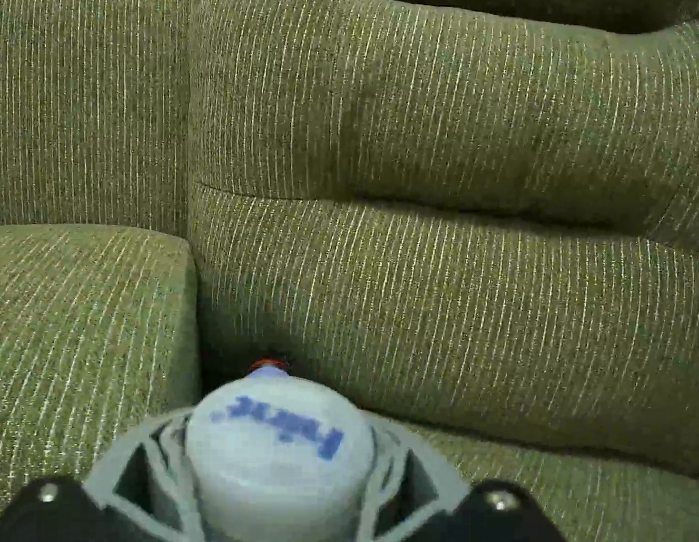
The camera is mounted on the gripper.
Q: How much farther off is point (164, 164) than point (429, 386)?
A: 9.0 cm.
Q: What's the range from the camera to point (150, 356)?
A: 27.4 cm.
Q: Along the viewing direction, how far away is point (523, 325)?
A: 42.5 cm.
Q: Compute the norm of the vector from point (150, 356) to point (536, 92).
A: 37.3 cm.
